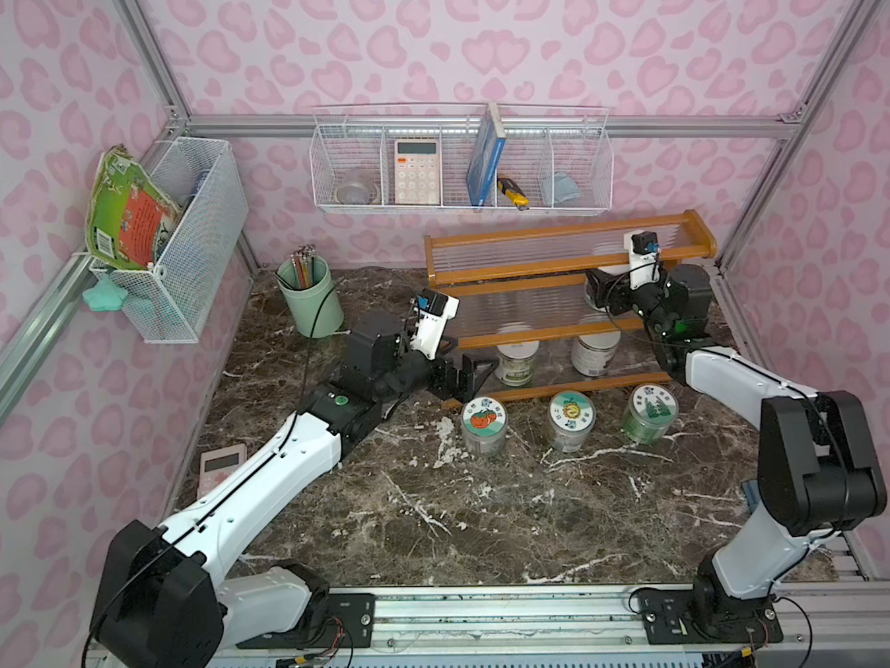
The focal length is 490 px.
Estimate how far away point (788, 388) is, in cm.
54.2
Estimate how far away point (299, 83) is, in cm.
92.9
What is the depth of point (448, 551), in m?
0.81
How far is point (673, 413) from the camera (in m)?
0.88
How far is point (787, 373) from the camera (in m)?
1.06
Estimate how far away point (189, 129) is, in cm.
94.9
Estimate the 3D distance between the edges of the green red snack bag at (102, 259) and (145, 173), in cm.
16.8
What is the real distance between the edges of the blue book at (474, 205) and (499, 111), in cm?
18.1
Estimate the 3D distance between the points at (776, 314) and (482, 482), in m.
0.75
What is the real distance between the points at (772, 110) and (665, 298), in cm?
53.5
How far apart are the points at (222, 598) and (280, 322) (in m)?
0.71
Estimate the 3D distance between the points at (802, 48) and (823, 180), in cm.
24.3
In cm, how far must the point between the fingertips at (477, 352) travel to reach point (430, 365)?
10.9
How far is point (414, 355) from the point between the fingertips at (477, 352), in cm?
12.1
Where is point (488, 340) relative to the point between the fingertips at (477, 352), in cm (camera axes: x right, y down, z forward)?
2.4, -1.0, 11.8
